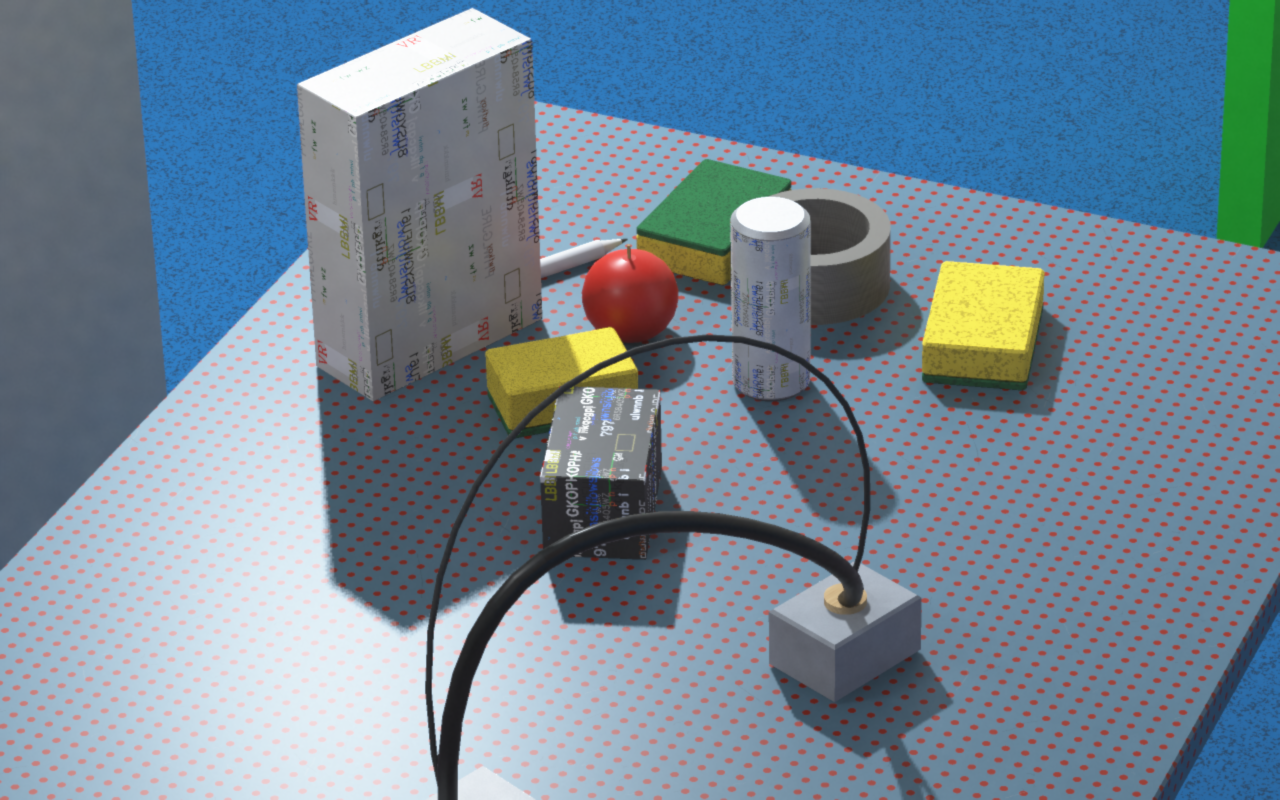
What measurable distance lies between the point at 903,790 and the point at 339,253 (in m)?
0.59

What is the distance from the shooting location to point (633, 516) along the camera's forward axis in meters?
2.63

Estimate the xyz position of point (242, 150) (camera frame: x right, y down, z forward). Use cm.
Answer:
(-41.3, -25.9, 485.9)

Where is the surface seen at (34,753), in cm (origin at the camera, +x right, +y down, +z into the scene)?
(-36.9, 21.5, 285.3)

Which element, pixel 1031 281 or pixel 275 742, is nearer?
pixel 275 742

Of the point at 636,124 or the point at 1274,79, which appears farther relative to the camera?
the point at 1274,79

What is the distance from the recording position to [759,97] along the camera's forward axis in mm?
4931

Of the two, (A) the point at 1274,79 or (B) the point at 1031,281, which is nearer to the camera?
(B) the point at 1031,281

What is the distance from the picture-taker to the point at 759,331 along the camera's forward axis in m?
3.13

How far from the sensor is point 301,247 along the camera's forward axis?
469.4cm

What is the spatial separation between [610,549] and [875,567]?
0.559ft

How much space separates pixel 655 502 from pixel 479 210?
0.830 ft

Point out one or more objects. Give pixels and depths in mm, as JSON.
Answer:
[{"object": "sponge", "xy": [983, 325], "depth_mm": 3180}]

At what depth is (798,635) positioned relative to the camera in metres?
2.88

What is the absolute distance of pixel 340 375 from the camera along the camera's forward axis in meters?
3.19

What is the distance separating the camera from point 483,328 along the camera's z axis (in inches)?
126.77

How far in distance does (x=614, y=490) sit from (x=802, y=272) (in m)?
0.23

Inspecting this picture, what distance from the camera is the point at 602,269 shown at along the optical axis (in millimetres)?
3204
